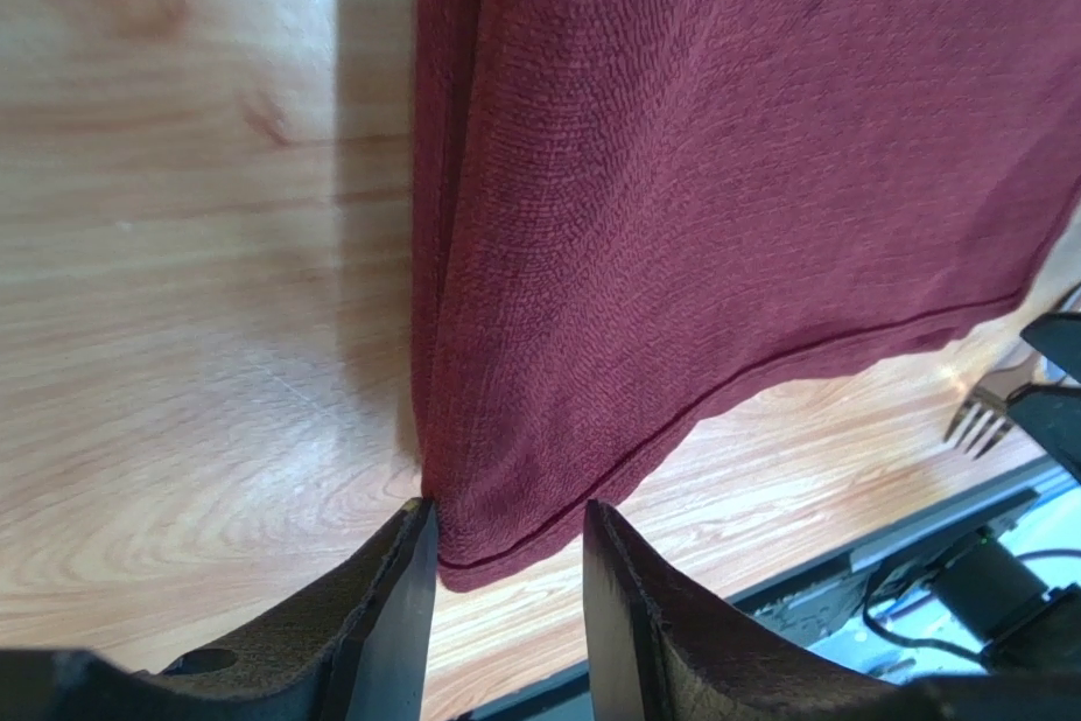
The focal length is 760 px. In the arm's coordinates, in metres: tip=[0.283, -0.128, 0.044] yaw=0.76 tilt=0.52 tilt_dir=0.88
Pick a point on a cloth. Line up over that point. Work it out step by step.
Cloth: at (749, 187)
Where the gripper would land: (470, 463)
Offset right in the picture ≈ 0.076 m
Offset up in the picture ≈ 0.037 m
Picture right, in the arm's axes = (cos(yaw), sin(yaw)) = (cos(0.76), sin(0.76)) = (0.725, 0.689)
Picture up, in the arm's axes = (-sin(yaw), cos(yaw)) = (-0.689, 0.725)
Move = offset right * picture right + offset up * picture up = 0.076 * (0.725, 0.689) + 0.037 * (-0.689, 0.725) = (0.030, 0.079) m
Goal = tip + move = (0.283, -0.128) + (0.030, 0.079) = (0.313, -0.049) m
Length of the move = sqrt(0.030^2 + 0.079^2) = 0.085 m
Lined up before the move (within 0.02 m)? 0.085 >= 0.02, so no
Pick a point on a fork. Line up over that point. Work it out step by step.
Fork: at (982, 424)
Where the gripper would land: (470, 463)
Offset right in the picture ≈ 0.285 m
Offset up in the picture ≈ -0.148 m, ignoring height (the point only appears above the landing spot because of the viewpoint)
Picture right, in the arm's axes = (cos(yaw), sin(yaw)) = (cos(0.76), sin(0.76)) = (0.725, 0.689)
Picture up, in the arm's axes = (-sin(yaw), cos(yaw)) = (-0.689, 0.725)
Move = offset right * picture right + offset up * picture up = 0.285 * (0.725, 0.689) + (-0.148) * (-0.689, 0.725) = (0.309, 0.089) m
Goal = tip + move = (0.283, -0.128) + (0.309, 0.089) = (0.592, -0.039) m
Length of the move = sqrt(0.309^2 + 0.089^2) = 0.322 m
Lined up before the move (within 0.02 m)? 0.322 >= 0.02, so no
